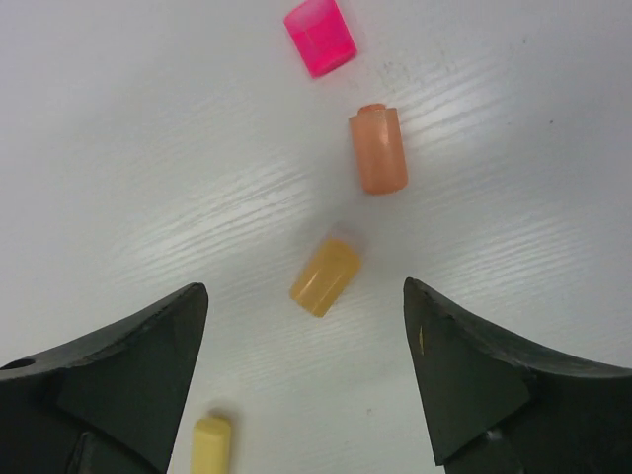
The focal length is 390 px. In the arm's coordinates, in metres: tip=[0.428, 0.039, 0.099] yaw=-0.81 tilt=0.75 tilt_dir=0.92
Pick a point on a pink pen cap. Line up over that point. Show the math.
Pink pen cap: at (319, 32)
Where the gripper would land: (326, 259)
Gap right in the image ≈ -0.001 m
Gap up in the image ≈ 0.113 m
Image right, in the arm's axes = (cos(yaw), sin(yaw)) = (cos(-0.81), sin(-0.81)) = (0.689, -0.724)
Image up, in the arm's axes = (-sin(yaw), cos(yaw)) = (0.724, 0.689)
Move = gap right * image right + gap up * image up = -0.001 * (0.689, -0.724) + 0.113 * (0.724, 0.689) = (0.081, 0.079) m
New position = tip + move = (0.428, 0.039) + (0.081, 0.079) = (0.509, 0.118) m
Distance to move = sqrt(0.081^2 + 0.079^2) = 0.113 m
Already lined up (within 0.02 m)? 0.113 >= 0.02, so no
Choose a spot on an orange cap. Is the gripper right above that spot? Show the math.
Orange cap: at (376, 133)
Where the gripper would land: (326, 259)
Gap right in the image ≈ 0.027 m
Gap up in the image ≈ 0.063 m
Image right, in the arm's axes = (cos(yaw), sin(yaw)) = (cos(-0.81), sin(-0.81)) = (0.689, -0.724)
Image up, in the arm's axes = (-sin(yaw), cos(yaw)) = (0.724, 0.689)
Move = gap right * image right + gap up * image up = 0.027 * (0.689, -0.724) + 0.063 * (0.724, 0.689) = (0.064, 0.024) m
New position = tip + move = (0.428, 0.039) + (0.064, 0.024) = (0.492, 0.063) m
Distance to move = sqrt(0.064^2 + 0.024^2) = 0.068 m
Lined up (within 0.02 m)? 0.068 >= 0.02, so no
